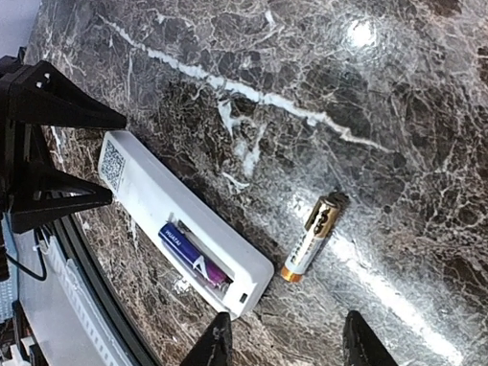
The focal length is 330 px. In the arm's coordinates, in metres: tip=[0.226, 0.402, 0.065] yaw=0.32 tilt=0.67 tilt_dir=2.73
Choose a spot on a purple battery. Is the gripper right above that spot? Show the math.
Purple battery: at (171, 235)
Where the gripper would land: (348, 273)
Gap right in the picture ~ -0.089 m
Gap up in the picture ~ 0.012 m
Picture right, in the arm's axes = (cos(yaw), sin(yaw)) = (cos(0.32), sin(0.32)) = (0.949, 0.315)
Picture up, in the arm's axes = (-sin(yaw), cos(yaw)) = (-0.315, 0.949)
Move = gap right * picture right + gap up * picture up = -0.089 * (0.949, 0.315) + 0.012 * (-0.315, 0.949) = (-0.088, -0.017) m
New position = tip + move = (0.226, 0.402) + (-0.088, -0.017) = (0.138, 0.385) m
Distance to move = sqrt((-0.088)**2 + (-0.017)**2) = 0.090 m
Lined up (within 0.02 m)? 0.090 >= 0.02, so no
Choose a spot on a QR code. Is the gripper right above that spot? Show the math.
QR code: at (113, 164)
Where the gripper would land: (348, 273)
Gap right in the picture ~ -0.153 m
Gap up in the picture ~ 0.048 m
Picture right, in the arm's axes = (cos(yaw), sin(yaw)) = (cos(0.32), sin(0.32)) = (0.949, 0.315)
Picture up, in the arm's axes = (-sin(yaw), cos(yaw)) = (-0.315, 0.949)
Move = gap right * picture right + gap up * picture up = -0.153 * (0.949, 0.315) + 0.048 * (-0.315, 0.949) = (-0.160, -0.003) m
New position = tip + move = (0.226, 0.402) + (-0.160, -0.003) = (0.066, 0.399) m
Distance to move = sqrt((-0.160)**2 + (-0.003)**2) = 0.160 m
Lined up (within 0.02 m)? 0.160 >= 0.02, so no
